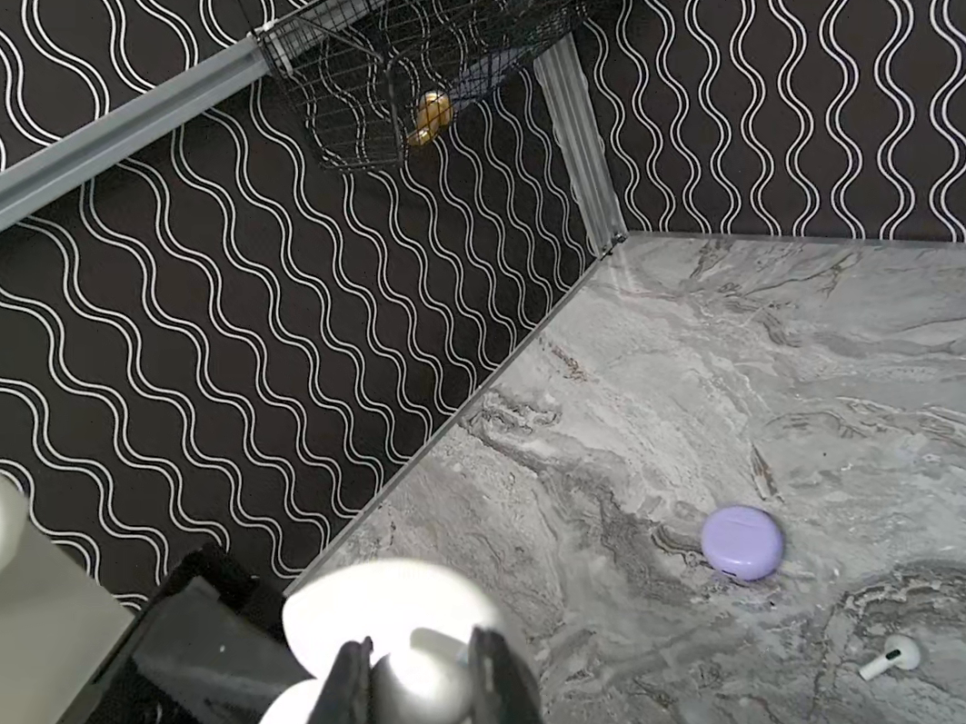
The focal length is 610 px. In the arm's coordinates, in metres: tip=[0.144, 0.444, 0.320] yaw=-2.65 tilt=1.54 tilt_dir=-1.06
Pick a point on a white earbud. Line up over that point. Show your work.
White earbud: at (898, 650)
Spot straight below the gripper: (416, 674)
Error right in the image ≈ 0.152 m
Error up in the image ≈ 0.153 m
Image right, in the arm's axes = (cos(yaw), sin(yaw)) = (cos(-2.65), sin(-2.65)) = (-0.882, -0.472)
Image up, in the arm's axes = (-sin(yaw), cos(yaw)) = (0.472, -0.882)
Move = error right × image right + error up × image up = 0.152 × (-0.882, -0.472) + 0.153 × (0.472, -0.882) = (-0.062, -0.207) m
New position = tip + move = (0.144, 0.444) + (-0.062, -0.207) = (0.082, 0.237) m
Distance to move = √((-0.062)² + (-0.207)²) = 0.216 m
Lined up before the move (within 0.02 m)? 0.216 ≥ 0.02, so no
